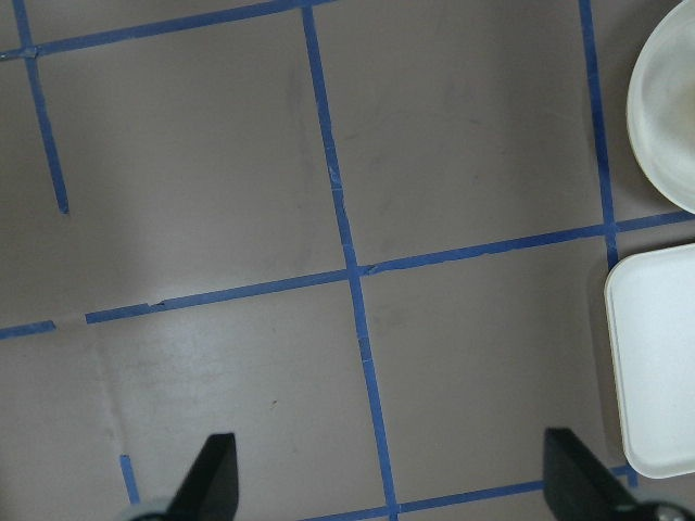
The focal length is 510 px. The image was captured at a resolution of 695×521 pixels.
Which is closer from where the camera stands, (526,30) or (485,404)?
(526,30)

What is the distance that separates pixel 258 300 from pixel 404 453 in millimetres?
204

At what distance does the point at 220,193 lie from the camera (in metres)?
0.453

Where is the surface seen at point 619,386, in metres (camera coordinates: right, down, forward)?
(0.256, 0.120, 0.478)

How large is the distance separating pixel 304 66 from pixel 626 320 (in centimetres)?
37.4

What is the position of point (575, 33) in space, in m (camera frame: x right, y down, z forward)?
(0.195, -0.197, 0.437)

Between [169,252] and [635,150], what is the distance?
1.363ft

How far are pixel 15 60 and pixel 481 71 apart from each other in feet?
1.327

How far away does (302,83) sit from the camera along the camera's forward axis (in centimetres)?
44.0

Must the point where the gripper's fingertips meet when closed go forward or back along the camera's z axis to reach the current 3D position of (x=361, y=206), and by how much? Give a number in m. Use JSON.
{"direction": "forward", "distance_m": 0.296}

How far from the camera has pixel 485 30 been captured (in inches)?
17.15

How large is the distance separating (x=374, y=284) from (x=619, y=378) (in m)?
0.250

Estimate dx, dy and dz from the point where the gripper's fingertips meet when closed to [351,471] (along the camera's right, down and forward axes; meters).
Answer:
(-0.010, 0.148, 0.331)

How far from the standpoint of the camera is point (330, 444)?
0.487 metres

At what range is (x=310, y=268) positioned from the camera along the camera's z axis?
18.24 inches

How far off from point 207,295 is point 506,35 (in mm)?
351

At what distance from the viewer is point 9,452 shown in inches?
19.07

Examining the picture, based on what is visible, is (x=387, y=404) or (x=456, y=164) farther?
(x=387, y=404)

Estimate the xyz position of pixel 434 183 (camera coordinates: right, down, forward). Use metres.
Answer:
(0.076, -0.069, 0.454)

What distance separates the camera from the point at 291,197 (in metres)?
0.454

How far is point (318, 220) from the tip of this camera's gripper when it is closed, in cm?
31.4

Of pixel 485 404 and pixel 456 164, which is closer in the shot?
pixel 456 164

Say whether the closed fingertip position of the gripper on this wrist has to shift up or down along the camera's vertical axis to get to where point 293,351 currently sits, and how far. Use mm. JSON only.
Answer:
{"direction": "down", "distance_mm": 27}

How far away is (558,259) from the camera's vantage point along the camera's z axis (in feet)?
1.524

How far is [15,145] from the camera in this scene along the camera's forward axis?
0.444 meters
